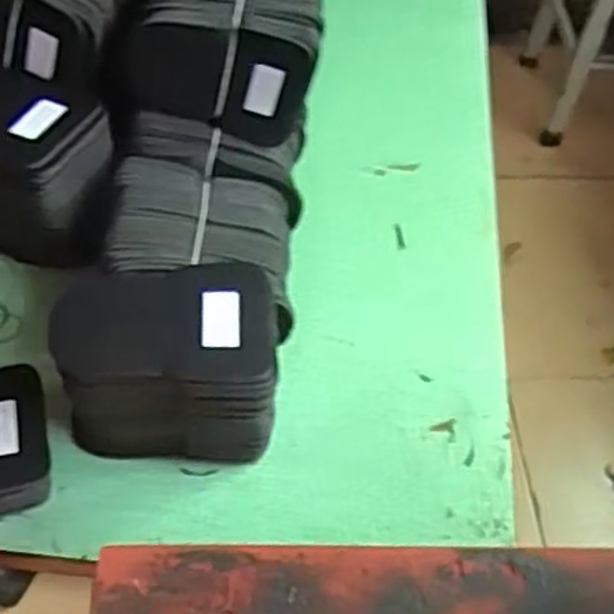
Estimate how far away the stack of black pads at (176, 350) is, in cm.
56.4
